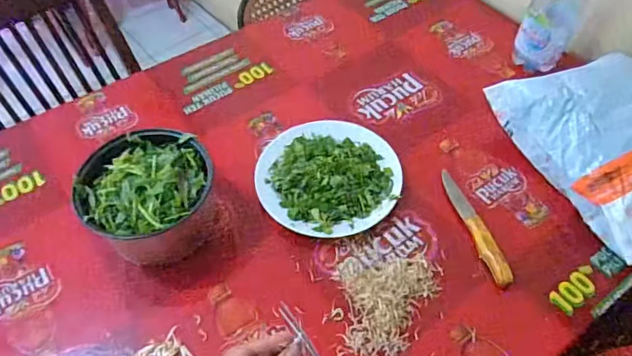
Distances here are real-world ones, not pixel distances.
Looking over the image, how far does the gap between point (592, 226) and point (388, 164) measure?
0.30 metres

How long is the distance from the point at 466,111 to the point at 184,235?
1.723 feet

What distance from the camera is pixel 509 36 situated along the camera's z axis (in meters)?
0.95

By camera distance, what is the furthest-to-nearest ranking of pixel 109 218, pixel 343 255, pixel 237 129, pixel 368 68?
pixel 368 68
pixel 237 129
pixel 343 255
pixel 109 218

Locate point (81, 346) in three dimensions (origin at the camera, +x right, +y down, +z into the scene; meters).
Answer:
(-0.293, 0.211, 0.608)

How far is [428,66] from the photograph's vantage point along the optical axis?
3.075ft

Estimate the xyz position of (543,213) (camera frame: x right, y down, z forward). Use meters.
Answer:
(0.339, 0.053, 0.726)

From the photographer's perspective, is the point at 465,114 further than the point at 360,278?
Yes

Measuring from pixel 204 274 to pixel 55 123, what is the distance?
40.5 centimetres

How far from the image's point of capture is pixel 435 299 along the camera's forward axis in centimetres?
64.1

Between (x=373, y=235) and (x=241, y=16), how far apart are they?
0.57m

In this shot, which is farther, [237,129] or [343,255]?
[237,129]

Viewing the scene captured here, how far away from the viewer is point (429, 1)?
3.410 feet

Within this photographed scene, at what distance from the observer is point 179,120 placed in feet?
2.77

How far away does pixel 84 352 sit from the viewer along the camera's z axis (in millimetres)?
602

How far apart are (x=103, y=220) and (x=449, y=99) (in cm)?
60.8

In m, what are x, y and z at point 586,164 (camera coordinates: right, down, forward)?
(0.379, -0.019, 0.681)

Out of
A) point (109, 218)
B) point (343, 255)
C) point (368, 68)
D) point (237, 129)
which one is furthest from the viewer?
point (368, 68)

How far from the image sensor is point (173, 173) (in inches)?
25.45

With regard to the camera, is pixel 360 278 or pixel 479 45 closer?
pixel 360 278

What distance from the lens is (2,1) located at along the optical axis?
33.67 inches

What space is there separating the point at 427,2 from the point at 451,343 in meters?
0.72

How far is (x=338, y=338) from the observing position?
613mm
